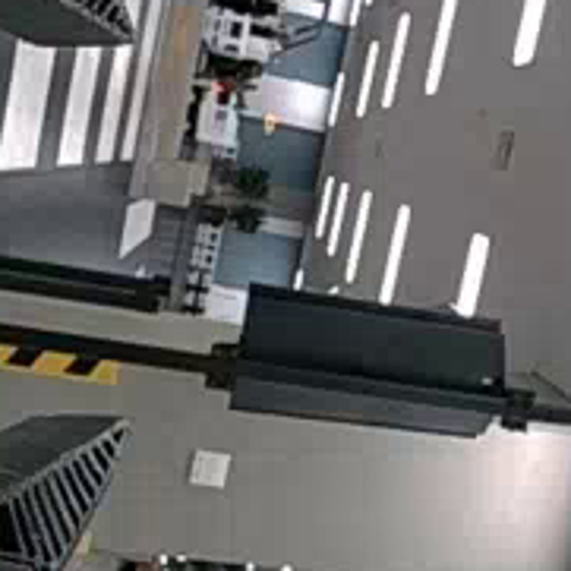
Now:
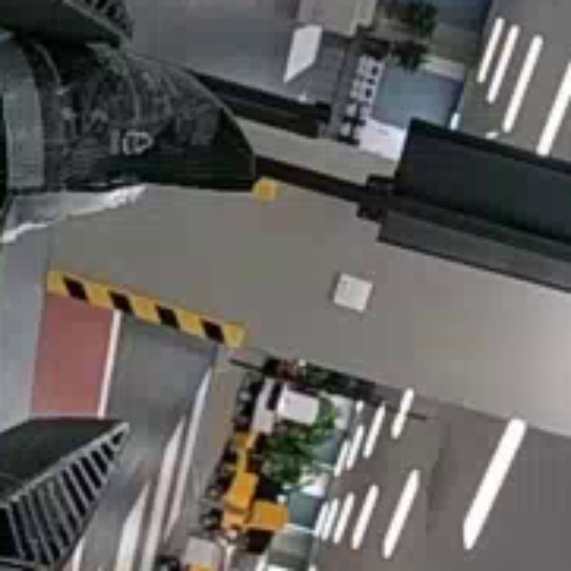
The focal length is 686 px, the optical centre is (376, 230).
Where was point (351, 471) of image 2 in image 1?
out of view
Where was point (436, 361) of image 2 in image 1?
[310, 527]
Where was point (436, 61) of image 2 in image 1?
[274, 222]
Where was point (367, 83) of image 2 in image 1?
[207, 250]
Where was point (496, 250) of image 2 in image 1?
[349, 401]
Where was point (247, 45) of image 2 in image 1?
[77, 226]
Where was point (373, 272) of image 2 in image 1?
[229, 444]
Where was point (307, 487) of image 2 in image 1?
out of view
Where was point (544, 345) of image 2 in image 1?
[411, 491]
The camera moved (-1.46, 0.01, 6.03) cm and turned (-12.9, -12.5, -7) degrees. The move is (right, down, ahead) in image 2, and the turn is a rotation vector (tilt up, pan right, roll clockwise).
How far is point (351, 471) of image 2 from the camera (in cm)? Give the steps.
Match in image 1: out of view, so can't triangulate
Depth by eye: about 914.9 cm
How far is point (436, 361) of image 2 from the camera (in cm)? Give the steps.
Match in image 1: (310, 527)
Lens distortion: small
With the camera's turn undone = (310, 527) rotated by (12.9, 12.5, 7) degrees = (436, 356)
Parallax in y = 356 - 361 = -5 px, too small to triangulate
Depth by eye: about 261.8 cm
